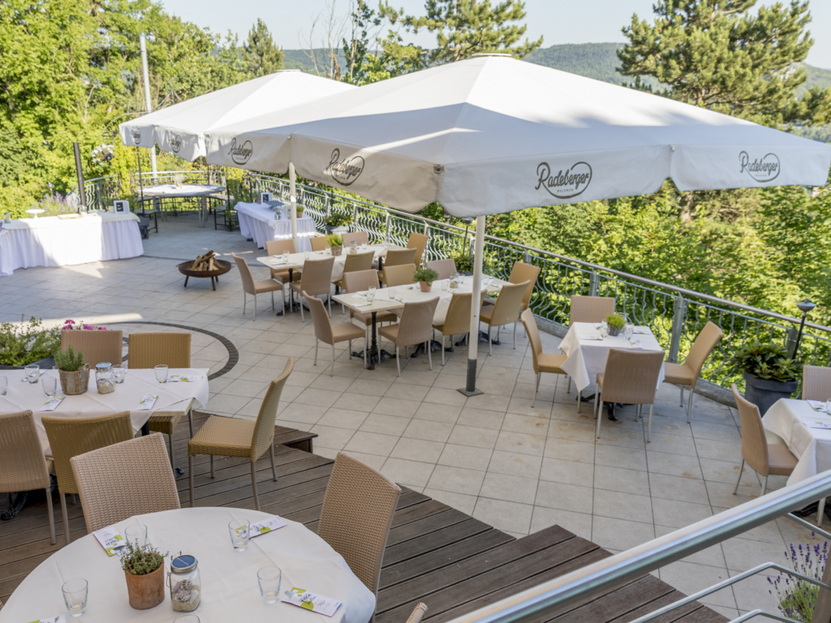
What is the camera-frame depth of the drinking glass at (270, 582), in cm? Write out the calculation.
Edges: (269, 565), (269, 603)
True span parallel to the image plane ≈ 14.5 cm
Apparent span = 603 - 565 = 38 px
Focal length ≈ 640 px
Distance from the camera = focal length * true span / apparent span = 640 * 14.5 / 38 = 244.2 cm
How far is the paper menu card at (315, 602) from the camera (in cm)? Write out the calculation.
Edges: (284, 592), (337, 609)
True span parallel to the image plane ≈ 21.3 cm
Apparent span = sqrt((337 - 284)^2 + (609 - 592)^2) = 56 px
Distance from the camera = focal length * true span / apparent span = 640 * 21.3 / 56 = 243.4 cm
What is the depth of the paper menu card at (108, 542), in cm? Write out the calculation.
Edges: (99, 529), (119, 554)
True span parallel to the image plane ≈ 14.3 cm
Apparent span = sqrt((119 - 99)^2 + (554 - 529)^2) = 32 px
Distance from the camera = focal length * true span / apparent span = 640 * 14.3 / 32 = 286.0 cm
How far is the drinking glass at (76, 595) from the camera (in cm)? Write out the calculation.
Edges: (74, 578), (74, 617)
True span parallel to the image plane ≈ 14.2 cm
Apparent span = 617 - 578 = 39 px
Distance from the camera = focal length * true span / apparent span = 640 * 14.2 / 39 = 233.0 cm
